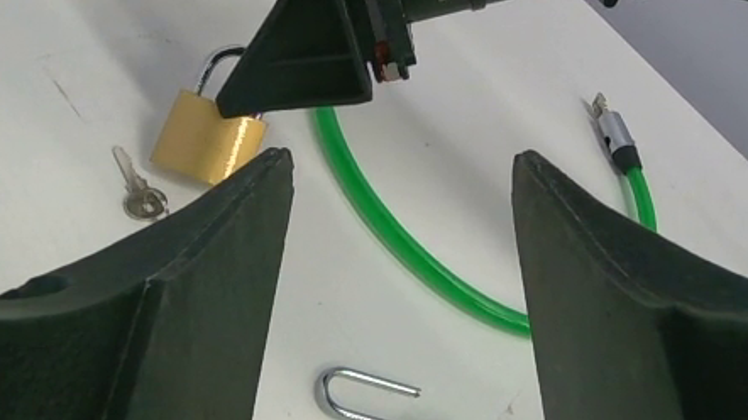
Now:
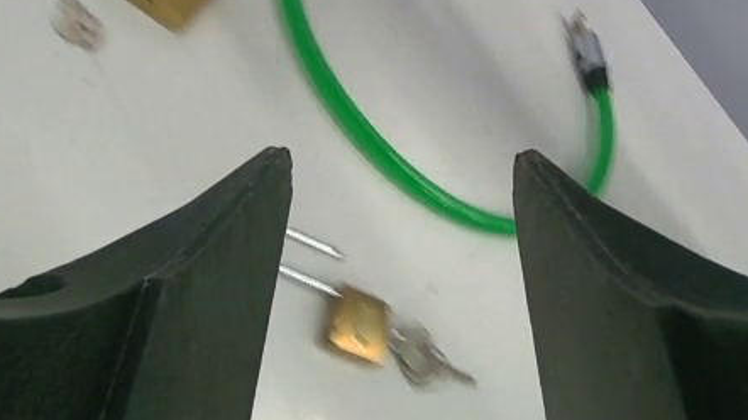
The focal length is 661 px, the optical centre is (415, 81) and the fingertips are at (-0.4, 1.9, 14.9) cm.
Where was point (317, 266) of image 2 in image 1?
[398, 409]
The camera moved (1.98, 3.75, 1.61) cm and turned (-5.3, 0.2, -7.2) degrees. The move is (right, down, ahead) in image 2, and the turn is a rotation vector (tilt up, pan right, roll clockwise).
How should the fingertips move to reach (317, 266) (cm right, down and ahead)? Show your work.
Match in image 1: (398, 409)
Lens distortion: small
Corrected for the turn = (398, 409) rotated by (5.3, -0.2, 7.2) degrees = (361, 332)
Parallax in y = 332 - 266 = 66 px
Pixels from centre = 332 - 81 = 251 px
Depth = (focal length * move down - pixels from centre * move ahead) / parallax = (661 * 3.75 - 251 * 1.61) / 66 = (2478.75 - 404.11) / 66 = 2074.64 / 66 = 31.4 cm
Right of the camera = (x - centre x) * depth / focal length = (317 - 415) * 31.4 / 661 = -4.7 cm
Down from the camera = (y - centre y) * depth / focal length = (266 - 81) * 31.4 / 661 = 8.8 cm
From the fingertips = (right, down, depth) - fingertips = (-4.7, 8.8, 31.4) - (-0.4, 1.9, 14.9) = (-4.3, 6.9, 16.5) cm
Between the fingers? no
